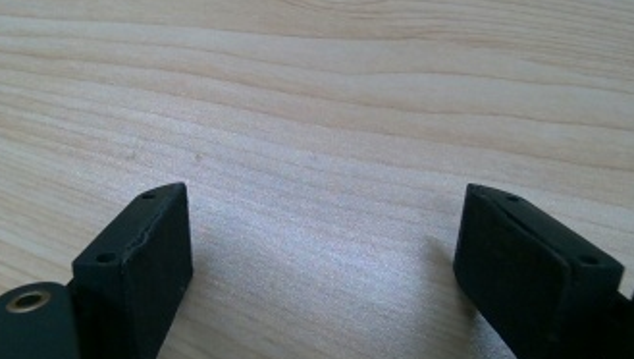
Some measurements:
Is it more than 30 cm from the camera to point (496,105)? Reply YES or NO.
NO
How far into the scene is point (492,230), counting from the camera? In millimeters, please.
83 mm
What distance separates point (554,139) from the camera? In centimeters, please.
13.2 cm
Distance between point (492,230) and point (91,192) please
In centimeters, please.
10.1 cm
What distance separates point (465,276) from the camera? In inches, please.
3.9 in
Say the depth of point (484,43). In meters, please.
0.152 m
